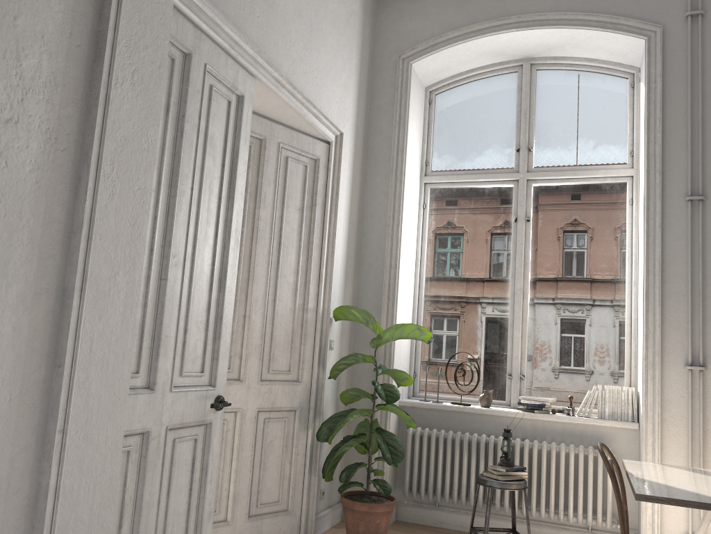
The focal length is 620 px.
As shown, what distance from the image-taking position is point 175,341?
2.89 metres

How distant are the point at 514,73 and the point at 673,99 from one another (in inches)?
55.4

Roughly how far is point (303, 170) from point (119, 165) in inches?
77.7

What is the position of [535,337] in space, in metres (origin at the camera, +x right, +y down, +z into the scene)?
(1.46, 0.53, 5.00)

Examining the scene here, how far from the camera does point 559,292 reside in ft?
16.4

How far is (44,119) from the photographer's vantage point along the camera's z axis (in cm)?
216

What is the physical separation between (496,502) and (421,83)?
3.54 m

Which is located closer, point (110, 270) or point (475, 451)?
point (110, 270)

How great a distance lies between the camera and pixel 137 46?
2.59 metres

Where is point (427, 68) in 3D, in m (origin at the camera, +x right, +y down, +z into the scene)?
(0.62, -1.76, 5.32)

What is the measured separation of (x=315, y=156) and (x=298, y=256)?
2.41 feet

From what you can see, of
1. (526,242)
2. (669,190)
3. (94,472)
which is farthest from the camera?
(526,242)

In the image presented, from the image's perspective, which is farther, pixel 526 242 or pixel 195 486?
pixel 526 242

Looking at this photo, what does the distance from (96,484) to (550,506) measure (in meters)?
3.23

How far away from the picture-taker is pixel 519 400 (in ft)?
16.3

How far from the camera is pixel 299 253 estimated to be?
4.30m

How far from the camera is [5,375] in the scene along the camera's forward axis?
6.66 feet

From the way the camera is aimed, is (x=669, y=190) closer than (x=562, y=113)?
Yes

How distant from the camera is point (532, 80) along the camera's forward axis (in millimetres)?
5306

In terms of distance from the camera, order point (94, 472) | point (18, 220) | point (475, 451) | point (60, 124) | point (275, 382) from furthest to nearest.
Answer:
point (475, 451)
point (275, 382)
point (94, 472)
point (60, 124)
point (18, 220)

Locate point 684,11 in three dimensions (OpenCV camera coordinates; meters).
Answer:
(2.40, -1.90, 4.49)

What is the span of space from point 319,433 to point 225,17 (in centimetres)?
265

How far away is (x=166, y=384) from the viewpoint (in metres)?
2.84
